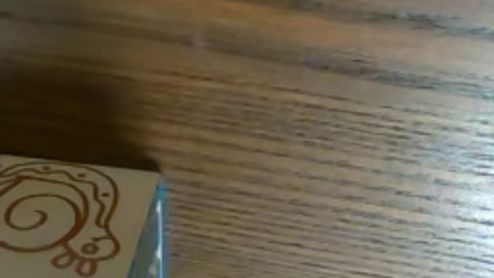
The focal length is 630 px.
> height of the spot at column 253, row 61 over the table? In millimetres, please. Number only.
0
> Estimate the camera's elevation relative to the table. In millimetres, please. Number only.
83
